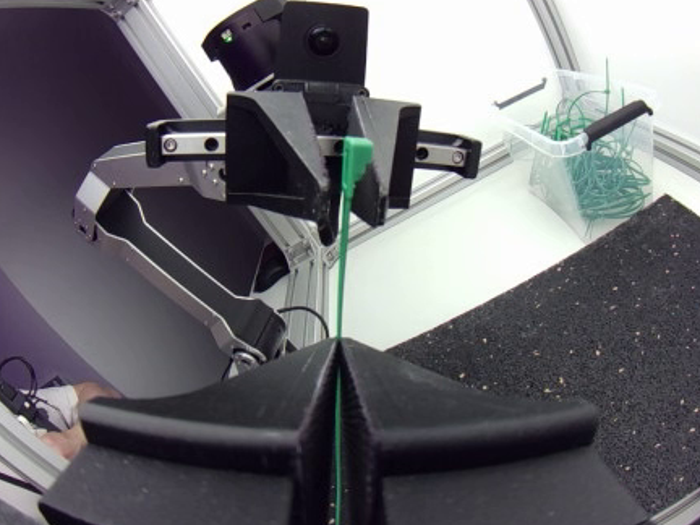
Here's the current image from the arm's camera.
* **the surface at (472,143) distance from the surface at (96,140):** 66.8 in.
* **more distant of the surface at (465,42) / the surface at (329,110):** The surface at (465,42).
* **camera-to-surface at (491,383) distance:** 14.7 in.
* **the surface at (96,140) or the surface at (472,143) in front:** The surface at (472,143).
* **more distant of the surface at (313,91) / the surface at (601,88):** The surface at (601,88).
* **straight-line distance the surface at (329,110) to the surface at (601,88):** 19.7 in.
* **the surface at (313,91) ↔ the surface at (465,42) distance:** 25.1 in.
